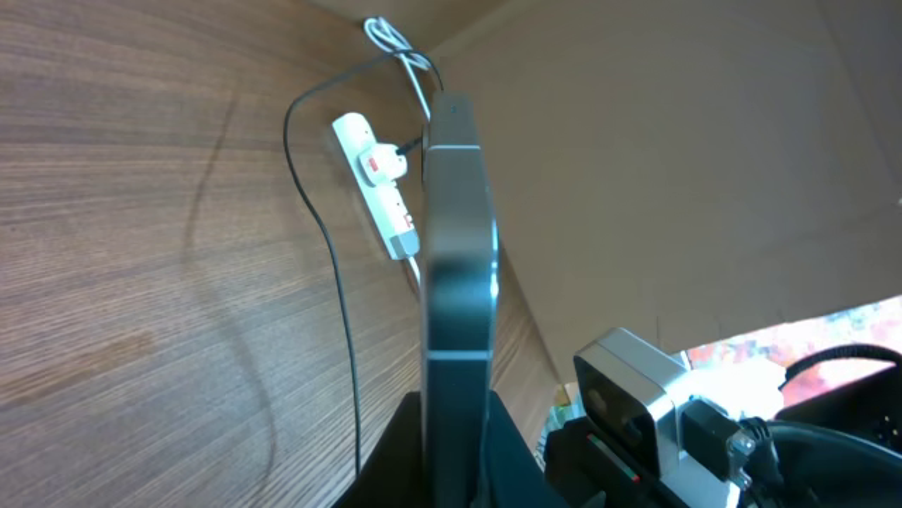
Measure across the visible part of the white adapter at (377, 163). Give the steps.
Actual span ≈ 20.4 cm
Edges: (356, 112), (416, 252)
Apparent span = √((416 − 356)² + (252 − 112)²) = 152 px
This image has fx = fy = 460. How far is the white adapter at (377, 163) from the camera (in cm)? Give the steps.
Depth = focal length × actual span / apparent span = 460 × 20.4 / 152 = 61.7 cm
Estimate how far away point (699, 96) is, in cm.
81.3
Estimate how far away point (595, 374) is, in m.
0.177
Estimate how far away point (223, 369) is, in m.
0.355
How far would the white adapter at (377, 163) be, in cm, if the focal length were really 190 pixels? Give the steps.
Depth = focal length × actual span / apparent span = 190 × 20.4 / 152 = 25.5 cm
